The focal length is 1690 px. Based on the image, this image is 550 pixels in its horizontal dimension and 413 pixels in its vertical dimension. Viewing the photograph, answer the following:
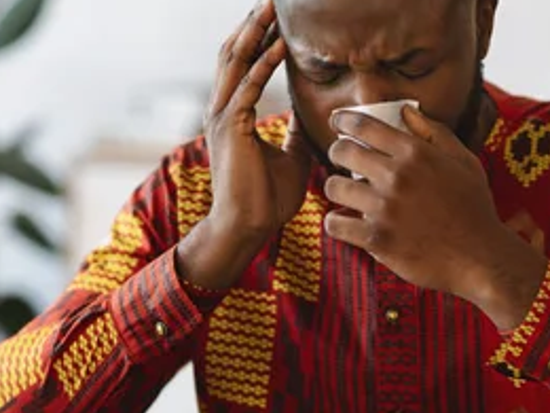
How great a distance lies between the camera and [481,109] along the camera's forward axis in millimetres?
1673

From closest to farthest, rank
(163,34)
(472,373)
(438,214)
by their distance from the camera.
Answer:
(438,214), (472,373), (163,34)

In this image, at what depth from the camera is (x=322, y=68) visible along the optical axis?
1.49 m

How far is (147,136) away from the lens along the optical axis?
320cm

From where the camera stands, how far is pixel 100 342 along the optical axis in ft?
5.07

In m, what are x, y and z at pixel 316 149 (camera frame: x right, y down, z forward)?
(0.04, -0.05, 1.56)

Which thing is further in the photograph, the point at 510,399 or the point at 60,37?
the point at 60,37

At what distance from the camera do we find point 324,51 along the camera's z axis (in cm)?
147

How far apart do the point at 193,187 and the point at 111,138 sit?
1519 mm

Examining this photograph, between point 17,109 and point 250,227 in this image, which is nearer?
point 250,227

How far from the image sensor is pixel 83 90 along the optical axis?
3.38 metres

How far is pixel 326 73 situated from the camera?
1.49 metres

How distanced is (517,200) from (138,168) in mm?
1417

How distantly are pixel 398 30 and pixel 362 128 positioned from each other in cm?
14

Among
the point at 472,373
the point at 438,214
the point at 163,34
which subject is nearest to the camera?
the point at 438,214

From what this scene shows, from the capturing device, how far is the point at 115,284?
1668mm

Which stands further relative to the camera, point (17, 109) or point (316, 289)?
point (17, 109)

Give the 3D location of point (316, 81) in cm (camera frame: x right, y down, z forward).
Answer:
(4, -11, 150)

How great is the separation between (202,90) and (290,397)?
1.64 meters

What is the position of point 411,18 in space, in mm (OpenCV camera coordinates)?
(118, -162, 1456)

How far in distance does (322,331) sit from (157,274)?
9.0 inches

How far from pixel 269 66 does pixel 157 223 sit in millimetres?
266

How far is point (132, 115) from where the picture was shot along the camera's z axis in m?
3.31
